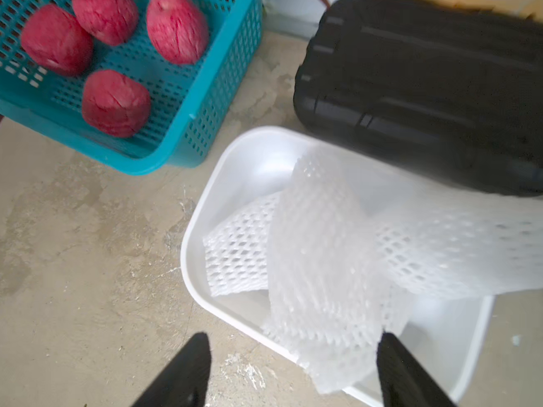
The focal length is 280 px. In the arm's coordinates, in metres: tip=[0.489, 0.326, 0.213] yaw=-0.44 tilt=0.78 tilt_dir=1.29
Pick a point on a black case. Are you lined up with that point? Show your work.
Black case: at (443, 85)
Going straight down, the gripper lands at: (323, 308)
Gap right in the image ~ 0.113 m
Gap up in the image ~ 0.177 m
Image right, in the arm's axes = (cos(yaw), sin(yaw)) = (cos(-0.44), sin(-0.44)) = (0.905, -0.426)
Image up, in the arm's axes = (-sin(yaw), cos(yaw)) = (0.426, 0.905)
Move = gap right * image right + gap up * image up = 0.113 * (0.905, -0.426) + 0.177 * (0.426, 0.905) = (0.178, 0.112) m
Goal = tip + move = (0.489, 0.326) + (0.178, 0.112) = (0.667, 0.438) m
Distance to move = sqrt(0.178**2 + 0.112**2) = 0.210 m
Lined up (within 0.02 m)? 0.210 >= 0.02, so no
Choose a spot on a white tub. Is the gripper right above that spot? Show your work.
White tub: at (240, 149)
Going straight down, the gripper lands at: (323, 308)
Gap right in the image ~ -0.072 m
Gap up in the image ~ 0.137 m
Image right, in the arm's axes = (cos(yaw), sin(yaw)) = (cos(-0.44), sin(-0.44)) = (0.905, -0.426)
Image up, in the arm's axes = (-sin(yaw), cos(yaw)) = (0.426, 0.905)
Move = gap right * image right + gap up * image up = -0.072 * (0.905, -0.426) + 0.137 * (0.426, 0.905) = (-0.007, 0.155) m
Goal = tip + move = (0.489, 0.326) + (-0.007, 0.155) = (0.482, 0.481) m
Distance to move = sqrt((-0.007)**2 + 0.155**2) = 0.155 m
Lined up (within 0.02 m)? 0.155 >= 0.02, so no
